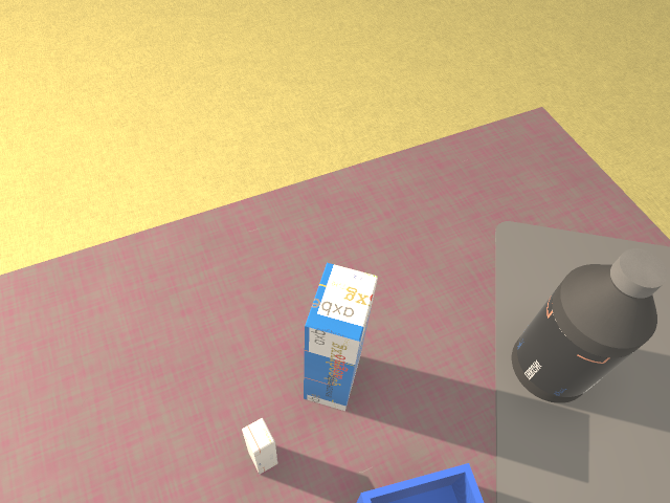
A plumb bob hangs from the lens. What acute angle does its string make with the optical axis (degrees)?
34
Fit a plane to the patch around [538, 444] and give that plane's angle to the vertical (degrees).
90
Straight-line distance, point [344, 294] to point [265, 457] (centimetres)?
14
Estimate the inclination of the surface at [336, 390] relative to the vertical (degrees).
0
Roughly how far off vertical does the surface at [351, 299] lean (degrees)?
90
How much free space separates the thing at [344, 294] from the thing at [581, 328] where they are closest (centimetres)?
13
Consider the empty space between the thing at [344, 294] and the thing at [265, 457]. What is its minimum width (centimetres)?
4
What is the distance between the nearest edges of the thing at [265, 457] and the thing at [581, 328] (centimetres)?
21
